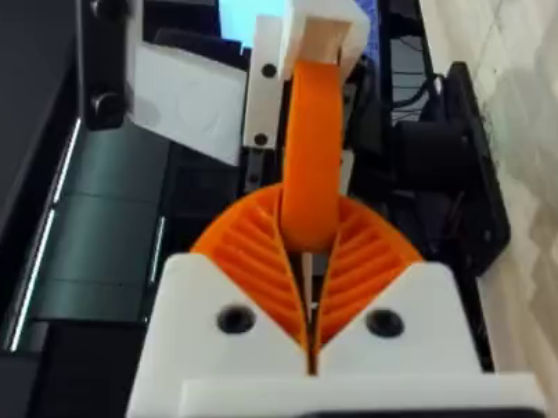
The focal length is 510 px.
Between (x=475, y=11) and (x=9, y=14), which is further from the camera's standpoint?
(x=9, y=14)

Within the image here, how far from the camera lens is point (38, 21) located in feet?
11.246

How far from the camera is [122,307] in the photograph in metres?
3.133

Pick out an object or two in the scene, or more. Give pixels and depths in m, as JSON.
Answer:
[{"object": "holder", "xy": [323, 29], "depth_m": 0.227}, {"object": "wedge", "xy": [310, 139], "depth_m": 0.147}]

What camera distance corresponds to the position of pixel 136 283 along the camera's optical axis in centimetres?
321.8

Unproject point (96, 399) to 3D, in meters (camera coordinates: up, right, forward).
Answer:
(-0.655, -0.628, 1.795)

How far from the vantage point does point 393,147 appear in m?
0.417

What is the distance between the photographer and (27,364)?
223.4 cm

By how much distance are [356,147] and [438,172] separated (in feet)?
0.275

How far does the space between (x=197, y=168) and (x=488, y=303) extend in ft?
11.375

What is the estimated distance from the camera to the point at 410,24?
966 millimetres

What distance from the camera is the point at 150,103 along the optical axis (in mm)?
333

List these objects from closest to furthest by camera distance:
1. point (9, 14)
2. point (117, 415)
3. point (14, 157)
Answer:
1. point (117, 415)
2. point (14, 157)
3. point (9, 14)

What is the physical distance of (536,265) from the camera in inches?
12.94

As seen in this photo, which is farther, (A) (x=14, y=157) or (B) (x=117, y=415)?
(A) (x=14, y=157)

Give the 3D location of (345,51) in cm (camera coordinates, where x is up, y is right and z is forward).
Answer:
(7.4, 3.1, 23.5)

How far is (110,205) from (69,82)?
33.00 inches

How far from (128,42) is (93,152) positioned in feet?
11.640
